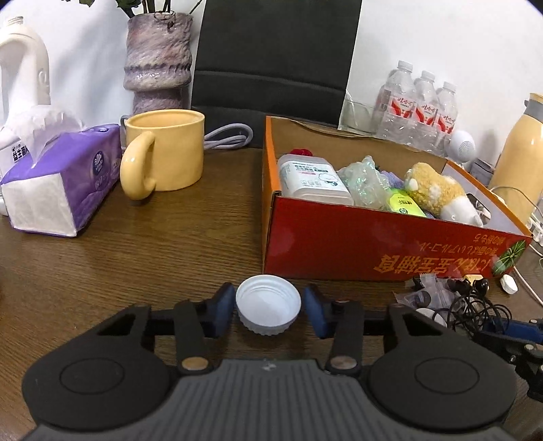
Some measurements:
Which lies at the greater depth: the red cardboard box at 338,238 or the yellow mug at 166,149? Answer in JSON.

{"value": "yellow mug"}

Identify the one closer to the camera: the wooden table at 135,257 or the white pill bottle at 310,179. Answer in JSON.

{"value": "wooden table"}

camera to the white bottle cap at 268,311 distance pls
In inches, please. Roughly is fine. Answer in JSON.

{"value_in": 6}

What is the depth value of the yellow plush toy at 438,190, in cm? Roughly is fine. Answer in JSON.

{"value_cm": 27}

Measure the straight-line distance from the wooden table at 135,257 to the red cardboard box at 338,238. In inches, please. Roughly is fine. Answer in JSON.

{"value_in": 6}

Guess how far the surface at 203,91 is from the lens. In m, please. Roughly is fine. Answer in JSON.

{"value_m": 0.37}

